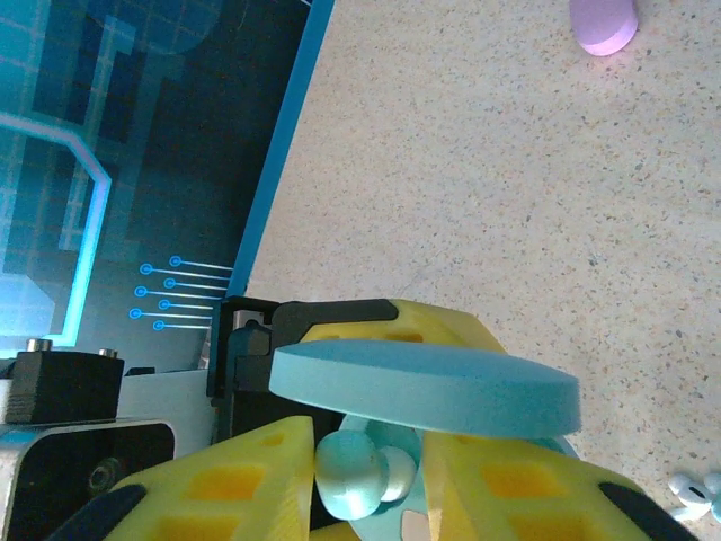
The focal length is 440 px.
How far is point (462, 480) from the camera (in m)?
0.06
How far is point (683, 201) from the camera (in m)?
0.29
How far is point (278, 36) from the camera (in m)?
0.66
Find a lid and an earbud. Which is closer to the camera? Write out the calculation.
Lid: pixel (428, 389), depth ≈ 6.4 cm
Earbud: pixel (349, 473), depth ≈ 9.1 cm
Comparison: 6.4 < 9.1
Closer to the camera: lid
